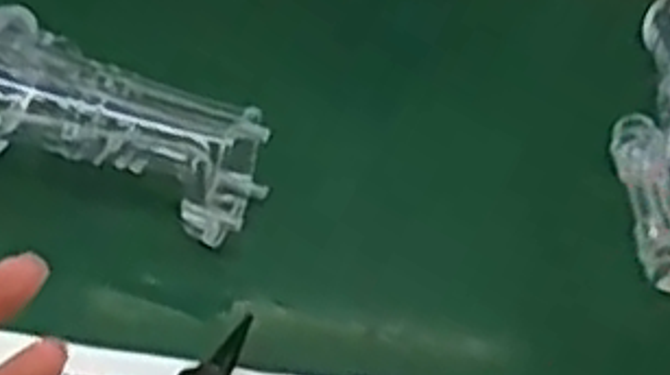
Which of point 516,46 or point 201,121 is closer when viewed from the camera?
point 201,121

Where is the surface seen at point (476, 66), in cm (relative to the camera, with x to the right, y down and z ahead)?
(7.8, -6.7, 70.3)

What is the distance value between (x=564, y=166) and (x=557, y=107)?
3.3 cm

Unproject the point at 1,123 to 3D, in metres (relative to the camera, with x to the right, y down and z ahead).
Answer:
(-0.155, -0.030, 0.568)

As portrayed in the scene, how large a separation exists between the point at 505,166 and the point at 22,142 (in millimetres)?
258

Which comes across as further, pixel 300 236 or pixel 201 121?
pixel 300 236

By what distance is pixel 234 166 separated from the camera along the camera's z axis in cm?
55.9

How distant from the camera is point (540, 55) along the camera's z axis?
2.262 feet

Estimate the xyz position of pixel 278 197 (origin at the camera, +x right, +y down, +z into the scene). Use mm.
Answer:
(-32, 6, 716)

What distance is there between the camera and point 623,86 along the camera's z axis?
0.67 m

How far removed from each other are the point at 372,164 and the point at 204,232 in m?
0.20

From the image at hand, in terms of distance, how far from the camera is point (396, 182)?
0.70m

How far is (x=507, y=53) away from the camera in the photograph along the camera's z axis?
69.7 cm

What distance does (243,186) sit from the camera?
0.57m

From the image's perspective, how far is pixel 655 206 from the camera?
55.7cm

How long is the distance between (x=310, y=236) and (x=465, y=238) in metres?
0.09

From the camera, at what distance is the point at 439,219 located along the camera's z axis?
68.6 centimetres

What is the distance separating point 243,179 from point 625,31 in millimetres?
233

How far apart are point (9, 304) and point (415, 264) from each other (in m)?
0.37

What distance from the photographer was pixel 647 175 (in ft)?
1.87
